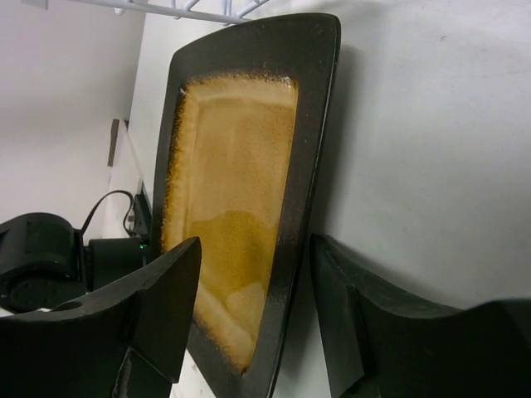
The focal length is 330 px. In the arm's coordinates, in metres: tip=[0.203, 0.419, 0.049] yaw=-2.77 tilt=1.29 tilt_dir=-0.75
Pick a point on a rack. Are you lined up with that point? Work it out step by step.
Rack: at (229, 18)
Spot straight below the gripper: (272, 244)
Gap right in the image ≈ -0.011 m
Gap up in the image ≈ 0.119 m
Image right, in the arm's axes = (cos(yaw), sin(yaw)) = (cos(-2.77), sin(-2.77)) = (-0.932, -0.363)
Image up, in the arm's axes = (-sin(yaw), cos(yaw)) = (0.363, -0.932)
Move = gap right × image right + gap up × image up = -0.011 × (-0.932, -0.363) + 0.119 × (0.363, -0.932) = (0.053, -0.107) m
Goal = tip + move = (0.203, 0.419) + (0.053, -0.107) = (0.256, 0.312) m
Length of the move = √(0.053² + (-0.107)²) = 0.119 m
Lined up (within 0.02 m)? 0.119 ≥ 0.02, so no
